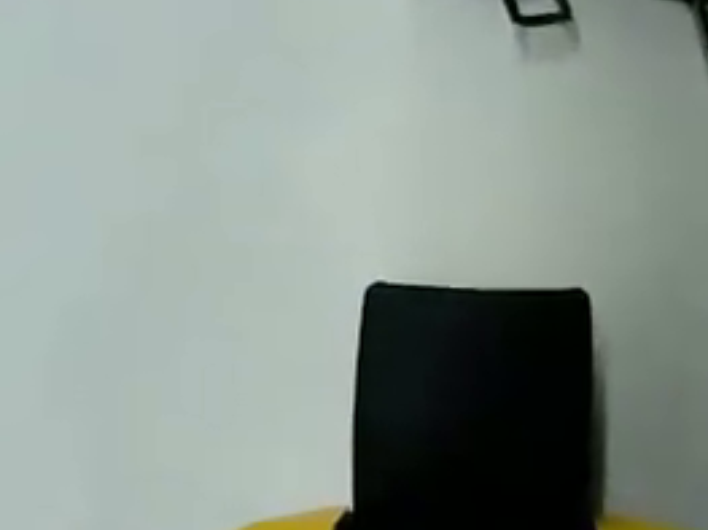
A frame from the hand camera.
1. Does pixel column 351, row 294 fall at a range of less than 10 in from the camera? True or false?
True
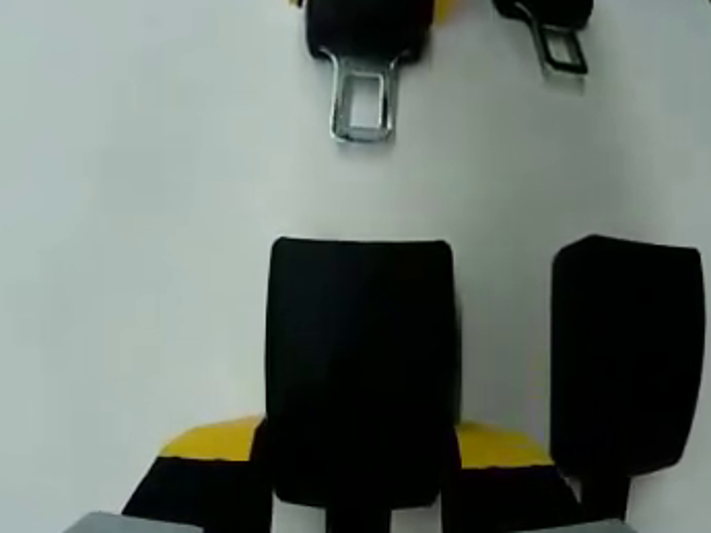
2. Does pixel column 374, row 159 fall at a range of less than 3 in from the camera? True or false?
False
